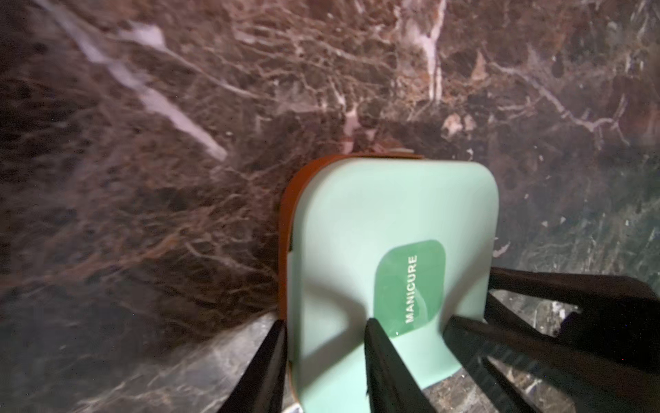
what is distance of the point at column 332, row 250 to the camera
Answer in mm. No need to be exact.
75mm
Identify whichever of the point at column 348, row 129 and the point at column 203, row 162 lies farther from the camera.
The point at column 348, row 129
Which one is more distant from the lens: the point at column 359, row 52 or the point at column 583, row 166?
The point at column 583, row 166
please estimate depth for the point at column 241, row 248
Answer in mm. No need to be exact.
96mm
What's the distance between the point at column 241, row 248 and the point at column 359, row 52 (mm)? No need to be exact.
95mm
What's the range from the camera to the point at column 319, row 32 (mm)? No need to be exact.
95mm
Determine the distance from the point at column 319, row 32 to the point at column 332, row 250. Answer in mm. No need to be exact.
82mm
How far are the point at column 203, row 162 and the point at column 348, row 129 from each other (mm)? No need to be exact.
62mm
